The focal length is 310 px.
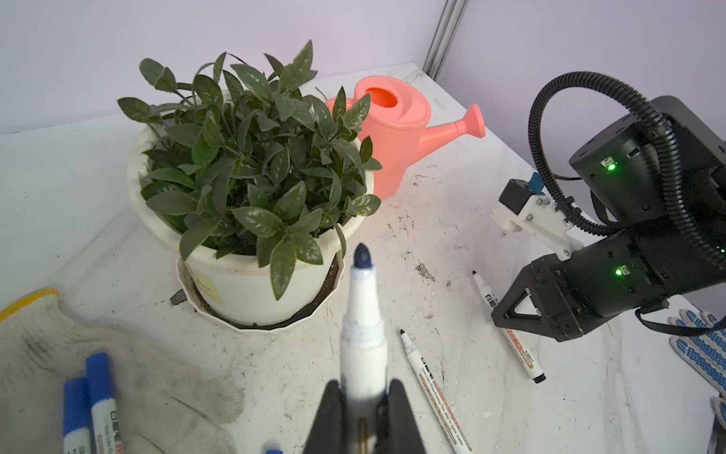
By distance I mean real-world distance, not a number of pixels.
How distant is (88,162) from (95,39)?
12.6 centimetres

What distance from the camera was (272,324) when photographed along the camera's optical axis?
0.982 ft

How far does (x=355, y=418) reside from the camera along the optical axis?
8.4 centimetres

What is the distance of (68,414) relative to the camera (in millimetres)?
226

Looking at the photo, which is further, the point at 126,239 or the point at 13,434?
the point at 126,239

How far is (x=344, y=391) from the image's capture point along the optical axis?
86mm

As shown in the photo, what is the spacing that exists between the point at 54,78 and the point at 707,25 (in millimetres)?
796

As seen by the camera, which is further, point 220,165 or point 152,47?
point 152,47

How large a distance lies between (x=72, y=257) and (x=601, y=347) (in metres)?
0.58

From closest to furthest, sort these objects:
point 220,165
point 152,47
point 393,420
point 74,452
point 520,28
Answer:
point 393,420
point 220,165
point 74,452
point 152,47
point 520,28

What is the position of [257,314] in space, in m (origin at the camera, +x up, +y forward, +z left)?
(-0.069, 0.272, 0.090)

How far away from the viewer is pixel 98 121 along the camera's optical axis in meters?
0.39

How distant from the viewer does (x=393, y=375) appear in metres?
0.31

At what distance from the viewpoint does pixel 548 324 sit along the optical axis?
0.28m

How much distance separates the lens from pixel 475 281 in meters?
0.40

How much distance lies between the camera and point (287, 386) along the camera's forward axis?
282 mm

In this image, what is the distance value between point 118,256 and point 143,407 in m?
0.14

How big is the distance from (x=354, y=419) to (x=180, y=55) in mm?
474

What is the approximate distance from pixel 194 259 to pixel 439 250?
305mm

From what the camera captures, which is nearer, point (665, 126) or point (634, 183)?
point (665, 126)

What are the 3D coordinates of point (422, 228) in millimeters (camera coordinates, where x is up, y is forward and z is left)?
(-1, 429, -81)

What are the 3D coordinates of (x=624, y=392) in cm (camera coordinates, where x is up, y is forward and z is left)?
(-17.6, 35.9, -29.8)

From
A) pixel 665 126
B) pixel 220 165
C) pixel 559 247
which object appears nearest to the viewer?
pixel 220 165
